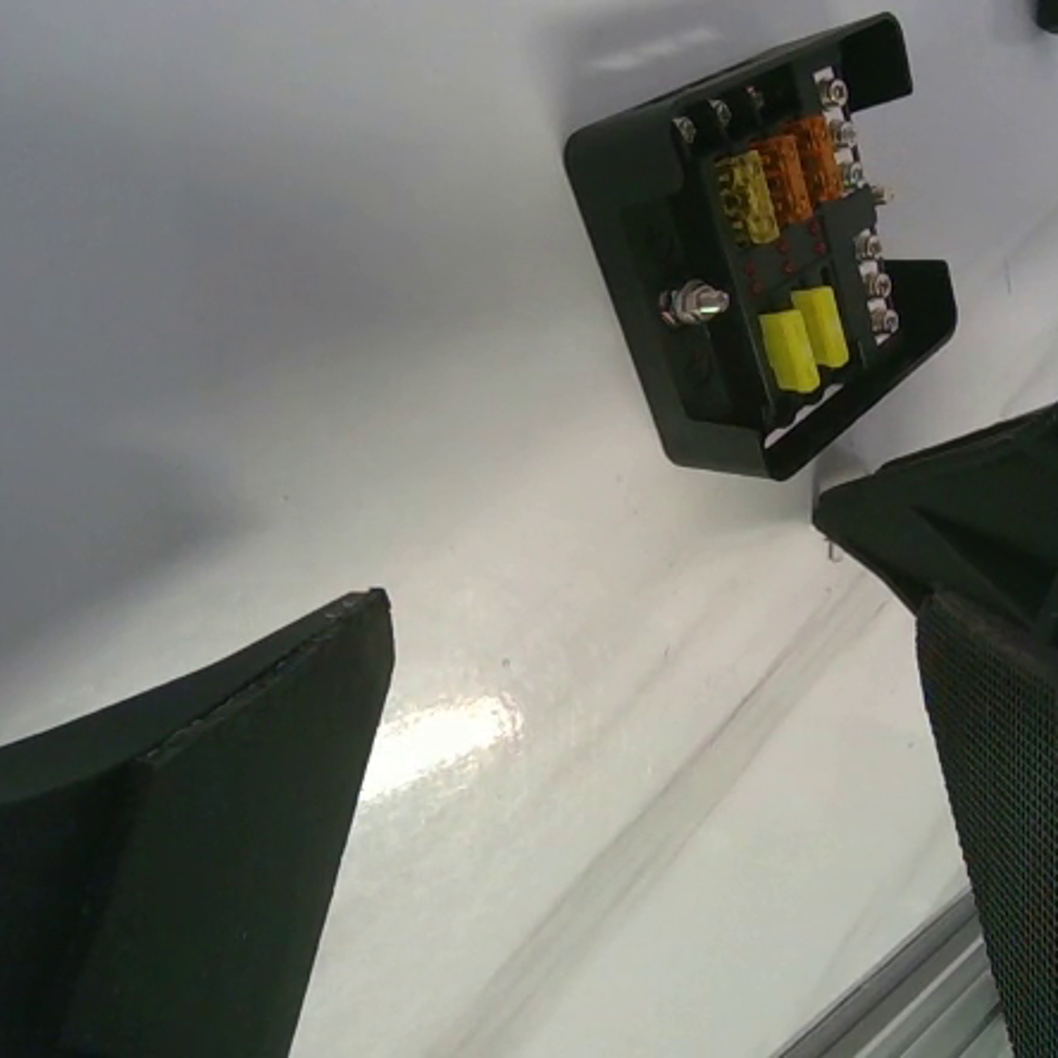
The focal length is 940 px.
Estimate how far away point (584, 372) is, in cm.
21.5
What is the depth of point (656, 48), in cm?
21.8
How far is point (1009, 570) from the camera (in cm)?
21.7
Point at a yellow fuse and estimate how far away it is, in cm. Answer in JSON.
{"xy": [787, 344], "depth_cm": 21.2}
